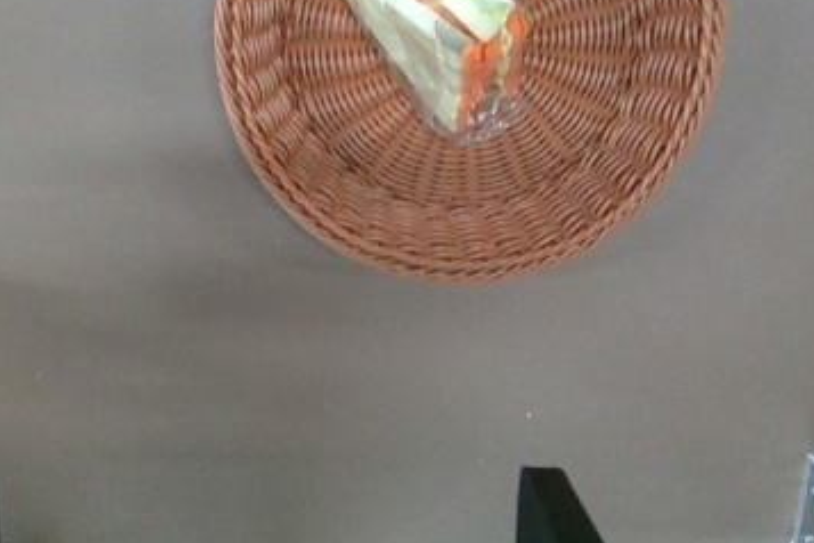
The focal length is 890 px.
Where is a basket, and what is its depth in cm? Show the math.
Position in the image: (279, 142)
Edge pixels: (215, 22), (723, 22)
Size in pixels = 723 - 215 = 508 px
Actual size ≈ 29.0 cm
Distance = focal length · actual size / size in pixels = 890 · 29.0 / 508 = 50.8 cm
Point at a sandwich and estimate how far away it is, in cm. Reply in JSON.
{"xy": [418, 39], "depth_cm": 45.6}
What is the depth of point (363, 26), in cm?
53.6
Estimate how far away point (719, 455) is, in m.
0.633
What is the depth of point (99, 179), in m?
0.592
